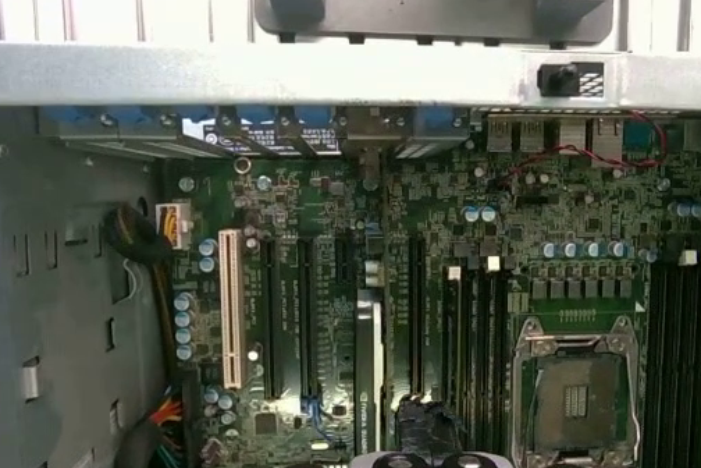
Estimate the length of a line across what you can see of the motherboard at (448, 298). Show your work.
True size ≈ 27.2 cm
Edges: (175, 309), (649, 290)
Size in pixels = √((649 − 175)² + (309 − 290)²) = 474 px
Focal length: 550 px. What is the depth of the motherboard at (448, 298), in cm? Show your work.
Depth = focal length × true size ÷ size in pixels = 550 × 27.2 ÷ 474 = 31.6 cm
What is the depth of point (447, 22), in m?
0.32
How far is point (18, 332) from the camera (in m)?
0.18
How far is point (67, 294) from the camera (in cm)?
20.9
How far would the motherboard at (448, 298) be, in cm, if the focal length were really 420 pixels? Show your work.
Depth = focal length × true size ÷ size in pixels = 420 × 27.2 ÷ 474 = 24.1 cm
